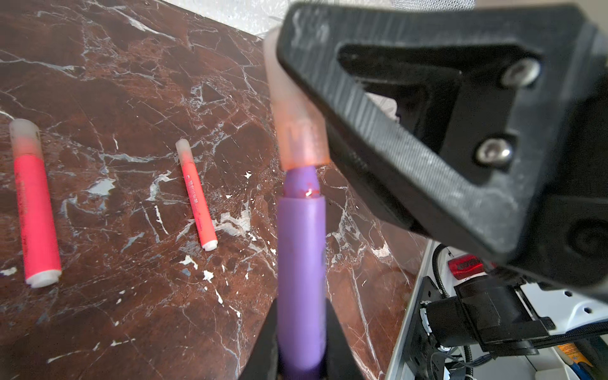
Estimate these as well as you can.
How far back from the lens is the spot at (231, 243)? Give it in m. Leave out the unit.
0.244
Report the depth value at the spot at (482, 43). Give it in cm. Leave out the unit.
5.5
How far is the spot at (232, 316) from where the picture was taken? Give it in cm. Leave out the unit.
20.6
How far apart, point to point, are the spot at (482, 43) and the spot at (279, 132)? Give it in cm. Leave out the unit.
5.8
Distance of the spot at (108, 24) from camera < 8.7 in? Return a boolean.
false
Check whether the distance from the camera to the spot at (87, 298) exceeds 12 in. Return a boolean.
false
